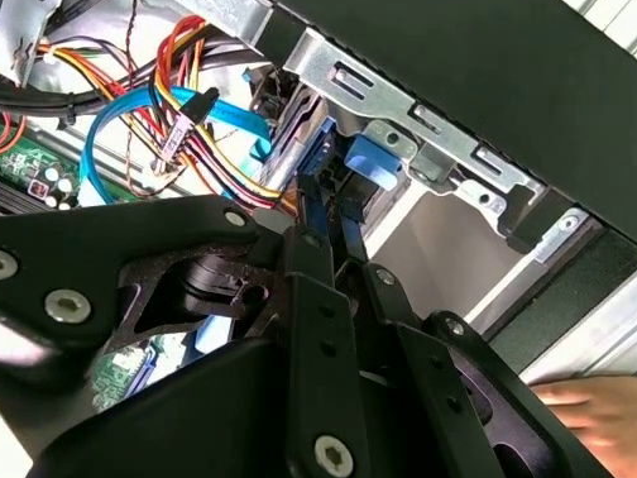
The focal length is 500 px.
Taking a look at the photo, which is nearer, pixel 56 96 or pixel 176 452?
pixel 176 452

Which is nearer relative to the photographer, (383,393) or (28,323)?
(28,323)

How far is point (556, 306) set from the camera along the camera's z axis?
0.17 m

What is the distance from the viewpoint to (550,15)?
12.6 cm

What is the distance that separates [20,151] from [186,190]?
105 mm

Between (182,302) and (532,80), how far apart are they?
0.10 m

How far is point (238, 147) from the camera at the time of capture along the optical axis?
30.7 cm

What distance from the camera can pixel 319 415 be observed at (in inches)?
2.73

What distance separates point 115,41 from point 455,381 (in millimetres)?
270

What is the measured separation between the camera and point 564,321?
6.61 inches

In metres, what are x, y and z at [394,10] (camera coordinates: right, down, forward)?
(0.019, -0.056, 0.124)

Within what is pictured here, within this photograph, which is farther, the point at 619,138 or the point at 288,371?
the point at 619,138

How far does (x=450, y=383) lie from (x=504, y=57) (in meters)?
0.09

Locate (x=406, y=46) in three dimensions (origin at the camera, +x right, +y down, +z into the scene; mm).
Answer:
(22, -49, 128)

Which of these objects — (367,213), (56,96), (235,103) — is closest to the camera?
(367,213)

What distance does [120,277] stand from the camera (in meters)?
0.08

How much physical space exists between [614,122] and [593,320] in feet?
0.98

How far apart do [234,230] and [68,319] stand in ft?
0.15

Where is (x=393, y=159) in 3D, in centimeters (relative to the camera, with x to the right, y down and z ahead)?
(2.3, -2.5, 15.8)

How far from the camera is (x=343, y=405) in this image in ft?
0.24

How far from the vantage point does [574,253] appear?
0.520ft

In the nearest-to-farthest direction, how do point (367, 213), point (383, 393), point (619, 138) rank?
point (383, 393) < point (619, 138) < point (367, 213)

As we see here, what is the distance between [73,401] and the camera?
0.07m
